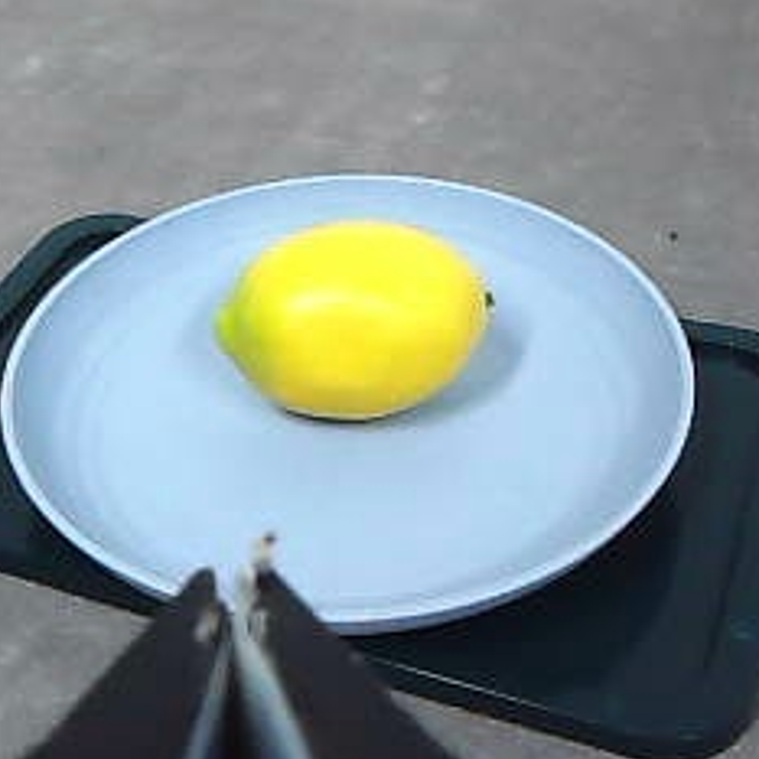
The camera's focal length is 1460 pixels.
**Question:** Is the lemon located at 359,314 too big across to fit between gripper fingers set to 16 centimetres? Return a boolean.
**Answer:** False

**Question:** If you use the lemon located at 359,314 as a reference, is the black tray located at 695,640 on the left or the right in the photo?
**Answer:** Right

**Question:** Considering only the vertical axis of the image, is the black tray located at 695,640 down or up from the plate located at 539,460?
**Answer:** Down

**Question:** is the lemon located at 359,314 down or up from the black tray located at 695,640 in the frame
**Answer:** Up

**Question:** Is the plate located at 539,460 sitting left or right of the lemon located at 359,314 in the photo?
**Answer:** Right

